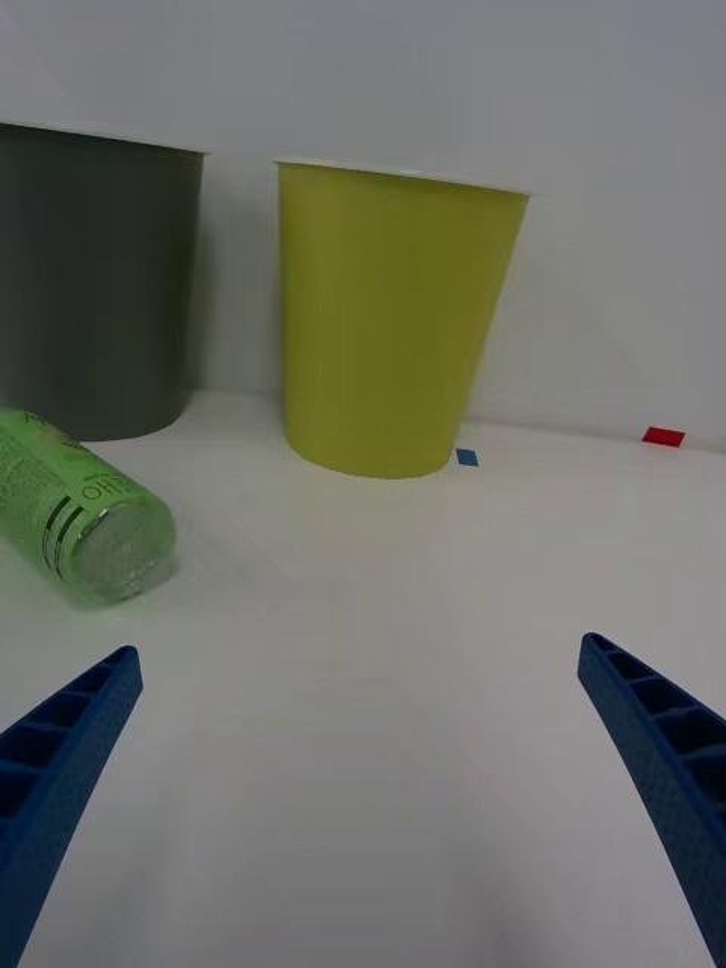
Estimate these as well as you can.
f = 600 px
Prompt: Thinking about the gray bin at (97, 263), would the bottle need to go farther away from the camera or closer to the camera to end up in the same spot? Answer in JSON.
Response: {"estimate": "farther"}

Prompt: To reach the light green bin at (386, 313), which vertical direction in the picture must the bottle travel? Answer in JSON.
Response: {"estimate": "up"}

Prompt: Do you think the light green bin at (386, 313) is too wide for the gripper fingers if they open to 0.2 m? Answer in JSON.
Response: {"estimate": false}

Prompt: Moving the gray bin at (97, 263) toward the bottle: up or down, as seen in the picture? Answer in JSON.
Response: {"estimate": "down"}

